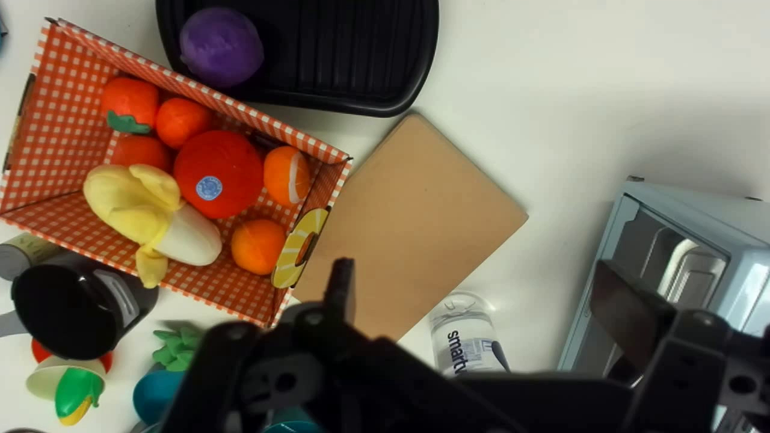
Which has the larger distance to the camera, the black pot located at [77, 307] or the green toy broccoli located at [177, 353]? The green toy broccoli
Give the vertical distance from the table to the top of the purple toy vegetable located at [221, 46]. 7.0 cm
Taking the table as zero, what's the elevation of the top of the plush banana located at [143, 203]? 12.8 cm
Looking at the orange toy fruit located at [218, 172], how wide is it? 7.6 cm
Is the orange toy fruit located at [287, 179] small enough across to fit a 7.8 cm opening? Yes
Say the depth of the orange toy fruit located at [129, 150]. 41.0 cm
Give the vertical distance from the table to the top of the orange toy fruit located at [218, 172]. 8.7 cm
